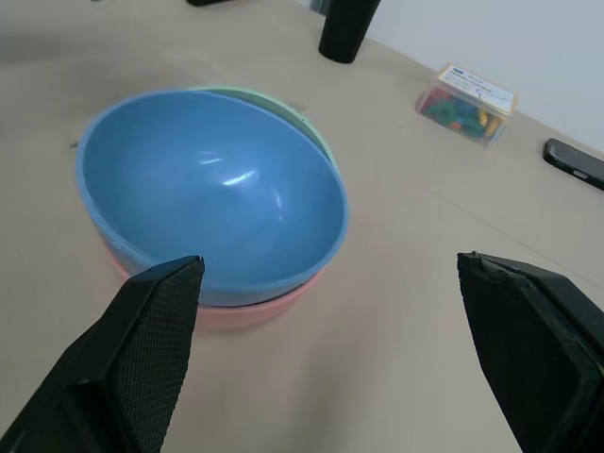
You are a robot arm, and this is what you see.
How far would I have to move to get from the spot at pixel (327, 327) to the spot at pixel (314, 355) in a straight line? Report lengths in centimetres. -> 2.2 cm
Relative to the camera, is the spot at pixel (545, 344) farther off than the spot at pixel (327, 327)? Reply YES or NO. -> NO
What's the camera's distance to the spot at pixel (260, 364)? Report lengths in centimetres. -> 21.6 cm
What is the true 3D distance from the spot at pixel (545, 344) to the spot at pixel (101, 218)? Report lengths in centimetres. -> 16.1 cm
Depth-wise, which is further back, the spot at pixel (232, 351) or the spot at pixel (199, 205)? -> the spot at pixel (199, 205)
